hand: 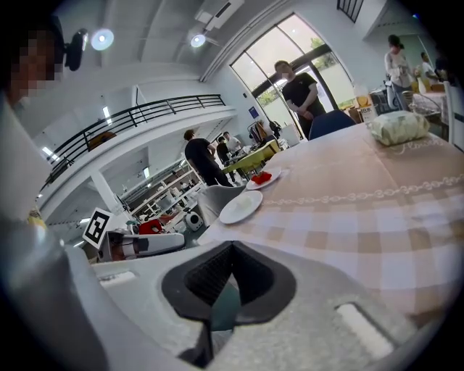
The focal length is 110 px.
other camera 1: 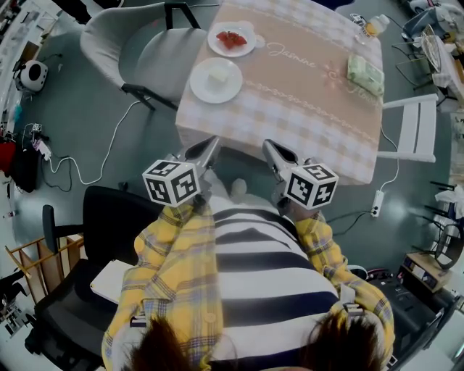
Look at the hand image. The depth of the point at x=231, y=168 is 2.0 m.
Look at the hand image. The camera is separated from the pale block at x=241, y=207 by 0.3 m.
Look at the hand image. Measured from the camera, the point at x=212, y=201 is 0.9 m away.
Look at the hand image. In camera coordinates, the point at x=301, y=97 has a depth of 0.9 m.
